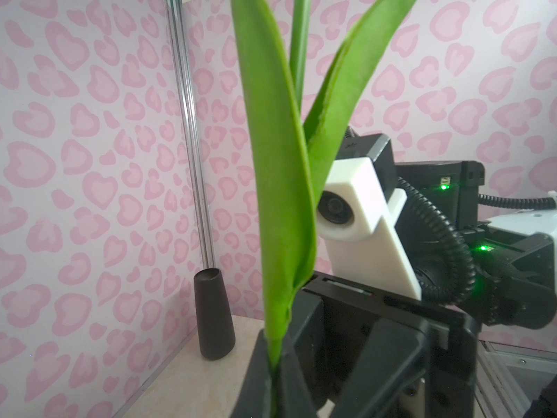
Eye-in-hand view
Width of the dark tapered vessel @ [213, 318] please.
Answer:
3.5 inches
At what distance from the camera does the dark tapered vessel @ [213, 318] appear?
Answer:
23.9 inches
